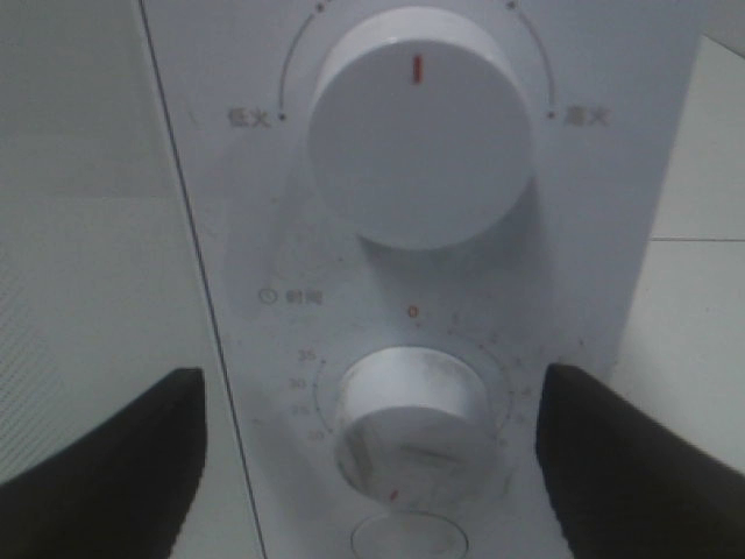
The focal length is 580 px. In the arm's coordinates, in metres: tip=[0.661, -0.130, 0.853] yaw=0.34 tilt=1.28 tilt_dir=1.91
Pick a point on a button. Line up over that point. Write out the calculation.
Button: at (410, 542)
Spot straight below the gripper: (372, 439)
Offset right in the image ≈ 0.013 m
Offset up in the image ≈ 0.013 m, ignoring height (the point only appears below the landing spot because of the viewpoint)
Image right, in the arm's axes = (cos(yaw), sin(yaw)) = (cos(0.34), sin(0.34)) = (0.943, 0.333)
Image up, in the arm's axes = (-sin(yaw), cos(yaw)) = (-0.333, 0.943)
Move = offset right * image right + offset up * image up = 0.013 * (0.943, 0.333) + 0.013 * (-0.333, 0.943) = (0.008, 0.017) m
New position = tip + move = (0.661, -0.130) + (0.008, 0.017) = (0.669, -0.113) m
Distance to move = sqrt(0.008^2 + 0.017^2) = 0.019 m
Lined up before the move (within 0.02 m)? 0.019 < 0.02, so yes
